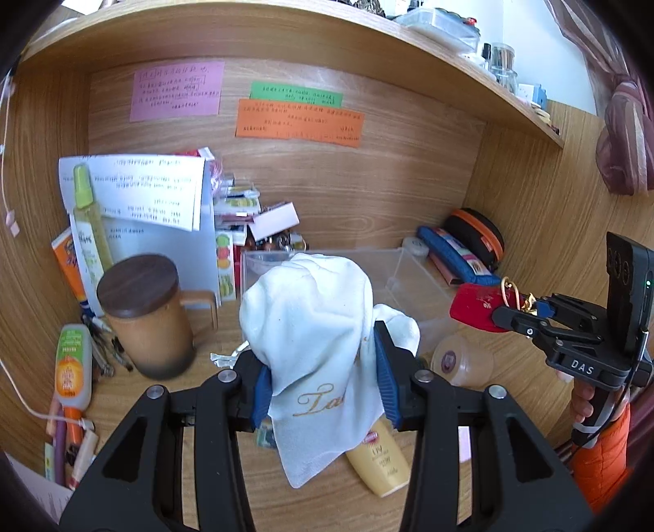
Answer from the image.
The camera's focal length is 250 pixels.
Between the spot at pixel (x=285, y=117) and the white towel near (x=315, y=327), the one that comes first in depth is the white towel near (x=315, y=327).
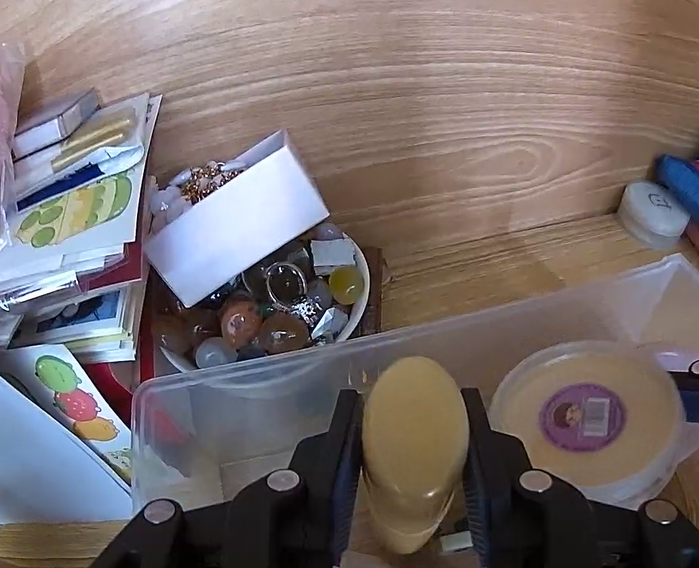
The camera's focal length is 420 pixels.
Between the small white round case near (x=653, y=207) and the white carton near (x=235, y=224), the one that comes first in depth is the white carton.
